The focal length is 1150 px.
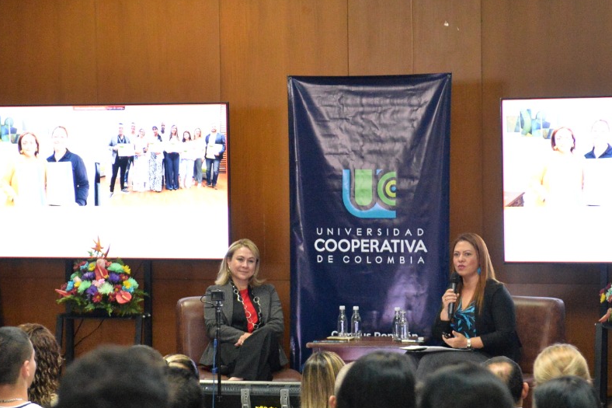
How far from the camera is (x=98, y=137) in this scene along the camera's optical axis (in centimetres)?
727

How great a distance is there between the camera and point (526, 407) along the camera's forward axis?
6218mm

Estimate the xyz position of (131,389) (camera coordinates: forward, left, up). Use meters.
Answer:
(1.26, 0.19, -0.20)

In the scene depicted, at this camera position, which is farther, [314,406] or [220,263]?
[220,263]

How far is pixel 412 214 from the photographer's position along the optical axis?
6.84m

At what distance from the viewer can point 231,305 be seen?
652cm

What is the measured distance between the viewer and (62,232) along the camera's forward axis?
733 cm

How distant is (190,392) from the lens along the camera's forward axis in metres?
2.83

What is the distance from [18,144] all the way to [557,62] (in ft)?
11.3

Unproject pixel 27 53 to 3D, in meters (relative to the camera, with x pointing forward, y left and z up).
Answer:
(7.89, 1.90, 1.03)

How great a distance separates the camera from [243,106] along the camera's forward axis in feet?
24.9

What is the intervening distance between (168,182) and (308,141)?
949mm

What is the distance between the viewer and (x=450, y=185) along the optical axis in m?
7.24

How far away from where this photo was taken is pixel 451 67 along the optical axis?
7.31 m

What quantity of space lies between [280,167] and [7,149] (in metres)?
1.76

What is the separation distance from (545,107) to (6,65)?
3680mm

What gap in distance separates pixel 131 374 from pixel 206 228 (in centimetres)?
567

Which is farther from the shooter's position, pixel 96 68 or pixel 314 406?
pixel 96 68

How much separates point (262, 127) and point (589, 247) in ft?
7.44

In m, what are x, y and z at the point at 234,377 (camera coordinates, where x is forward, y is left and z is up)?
(6.39, 0.40, -0.97)
